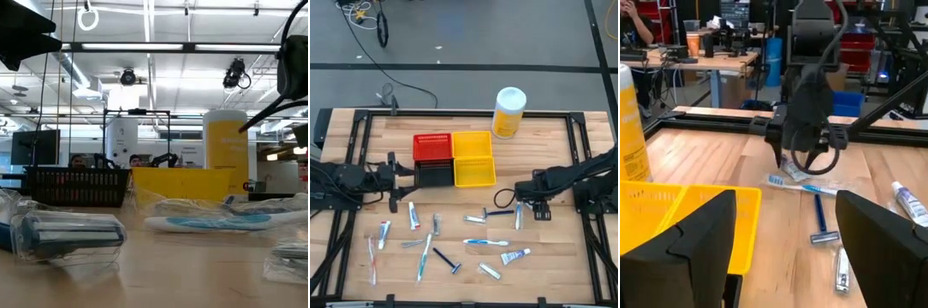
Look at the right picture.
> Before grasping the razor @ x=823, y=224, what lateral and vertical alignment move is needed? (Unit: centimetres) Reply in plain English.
Needs 8.1 centimeters to the right and 18.5 centimeters down to point at the razor @ x=823, y=224.
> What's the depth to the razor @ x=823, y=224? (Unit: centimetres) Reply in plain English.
Looks like 42.1 centimeters.
